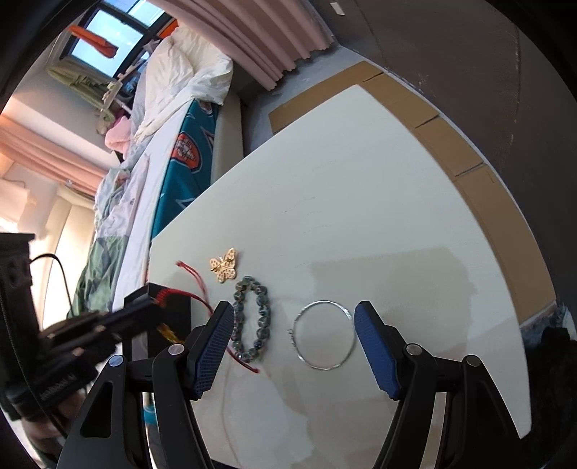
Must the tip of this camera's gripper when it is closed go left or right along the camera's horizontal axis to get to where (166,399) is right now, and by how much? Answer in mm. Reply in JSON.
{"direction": "left", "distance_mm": 39}

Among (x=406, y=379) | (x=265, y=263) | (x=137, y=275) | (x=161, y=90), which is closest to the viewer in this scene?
(x=406, y=379)

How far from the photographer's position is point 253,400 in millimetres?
160

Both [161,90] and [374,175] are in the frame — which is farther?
[161,90]

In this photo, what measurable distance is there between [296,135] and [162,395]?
0.257m

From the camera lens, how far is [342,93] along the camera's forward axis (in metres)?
0.213

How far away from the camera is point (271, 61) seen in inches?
41.85

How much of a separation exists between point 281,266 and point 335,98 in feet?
0.666

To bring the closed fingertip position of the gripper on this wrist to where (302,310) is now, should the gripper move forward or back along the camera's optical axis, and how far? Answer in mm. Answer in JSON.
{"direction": "forward", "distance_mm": 36}

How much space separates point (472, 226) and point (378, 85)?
3.402 feet

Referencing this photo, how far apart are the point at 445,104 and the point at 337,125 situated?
0.679m

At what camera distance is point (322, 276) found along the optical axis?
164 mm

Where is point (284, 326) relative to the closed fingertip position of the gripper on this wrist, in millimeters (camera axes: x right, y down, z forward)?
(-6, 26, 40)

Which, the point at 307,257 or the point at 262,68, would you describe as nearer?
the point at 307,257

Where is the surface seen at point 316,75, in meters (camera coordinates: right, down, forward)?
(0.154, -1.069, 1.064)

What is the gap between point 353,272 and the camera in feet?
0.495

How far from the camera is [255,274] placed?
204 mm

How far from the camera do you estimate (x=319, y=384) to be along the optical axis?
13.6 centimetres

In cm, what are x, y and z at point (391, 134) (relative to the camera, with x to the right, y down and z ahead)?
(8.6, -9.9, 16.1)

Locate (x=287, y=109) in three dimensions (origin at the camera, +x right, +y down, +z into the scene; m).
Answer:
(-0.020, -0.783, 1.080)

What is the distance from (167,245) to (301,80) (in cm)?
135.0

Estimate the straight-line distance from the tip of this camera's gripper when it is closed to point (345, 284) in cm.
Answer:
4.4

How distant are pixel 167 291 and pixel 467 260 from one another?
10.93 inches

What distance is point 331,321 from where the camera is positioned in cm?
14.9

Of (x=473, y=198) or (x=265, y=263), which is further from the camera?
(x=473, y=198)

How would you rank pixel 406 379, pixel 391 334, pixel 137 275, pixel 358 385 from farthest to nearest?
pixel 137 275 → pixel 358 385 → pixel 391 334 → pixel 406 379

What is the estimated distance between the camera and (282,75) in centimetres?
116.1
